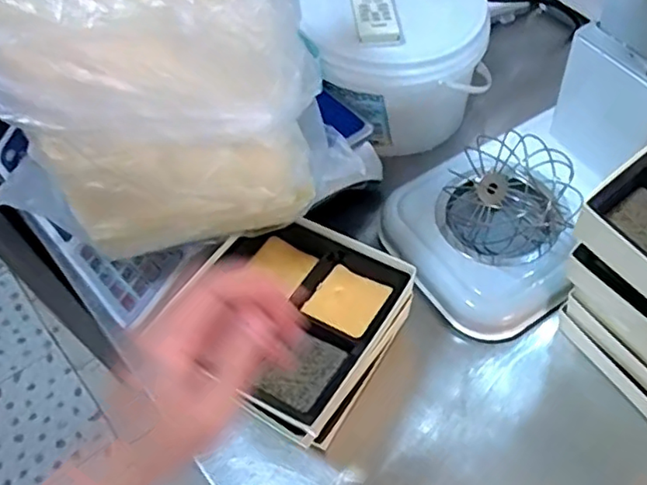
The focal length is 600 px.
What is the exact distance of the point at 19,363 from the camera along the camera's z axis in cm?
153.2

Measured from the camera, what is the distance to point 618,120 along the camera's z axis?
2.196ft

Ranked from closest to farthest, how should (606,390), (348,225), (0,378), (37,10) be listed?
(37,10), (606,390), (348,225), (0,378)

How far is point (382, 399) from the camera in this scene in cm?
59.6

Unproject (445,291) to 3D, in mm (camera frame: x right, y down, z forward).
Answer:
(133, 53, 636)

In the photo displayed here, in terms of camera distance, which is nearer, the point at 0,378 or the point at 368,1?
the point at 368,1

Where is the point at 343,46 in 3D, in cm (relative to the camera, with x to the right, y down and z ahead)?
(2.6, -21.1, 67.3)

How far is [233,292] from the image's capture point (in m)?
0.306

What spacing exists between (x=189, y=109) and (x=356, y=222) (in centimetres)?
35.0

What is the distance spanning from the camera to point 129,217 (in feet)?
1.747

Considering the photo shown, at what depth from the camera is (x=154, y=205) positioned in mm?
523

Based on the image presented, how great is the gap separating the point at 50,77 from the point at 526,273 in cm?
45.2

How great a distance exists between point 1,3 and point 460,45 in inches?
18.33

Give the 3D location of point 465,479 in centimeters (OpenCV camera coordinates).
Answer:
(13.4, 22.4, 54.1)

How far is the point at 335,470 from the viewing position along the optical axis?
56.6cm

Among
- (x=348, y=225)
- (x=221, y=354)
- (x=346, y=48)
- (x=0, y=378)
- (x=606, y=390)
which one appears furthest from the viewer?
(x=0, y=378)

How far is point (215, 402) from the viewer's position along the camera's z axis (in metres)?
0.310

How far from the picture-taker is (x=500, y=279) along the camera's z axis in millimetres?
622

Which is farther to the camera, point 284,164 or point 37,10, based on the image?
point 284,164

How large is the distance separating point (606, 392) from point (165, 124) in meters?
0.472

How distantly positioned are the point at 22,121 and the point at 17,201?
0.637 ft

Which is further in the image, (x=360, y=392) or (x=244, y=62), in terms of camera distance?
(x=360, y=392)

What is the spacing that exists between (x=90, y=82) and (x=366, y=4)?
1.212ft
